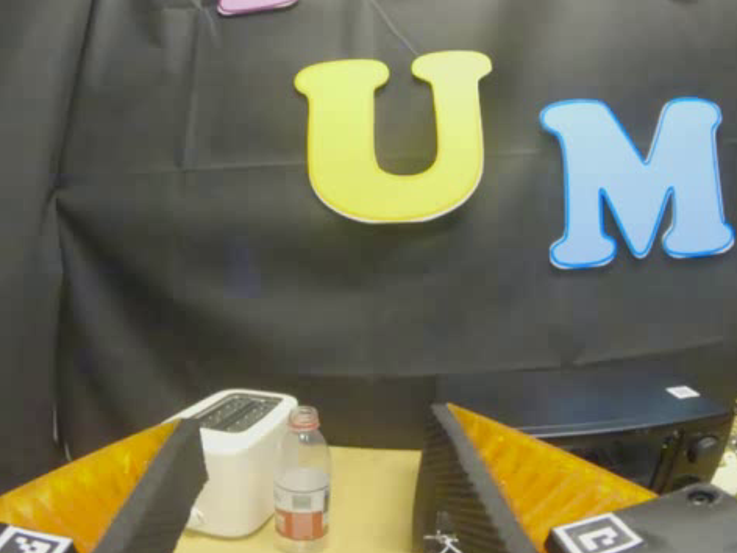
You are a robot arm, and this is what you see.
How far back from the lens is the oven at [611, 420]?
roughly 48.3 centimetres

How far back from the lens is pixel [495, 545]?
roughly 8.7 centimetres

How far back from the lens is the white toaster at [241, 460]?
roughly 52.8 centimetres

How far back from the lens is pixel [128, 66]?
roughly 87.8 centimetres

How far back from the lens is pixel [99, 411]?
roughly 92.0 centimetres

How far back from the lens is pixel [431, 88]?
roughly 82.6 centimetres

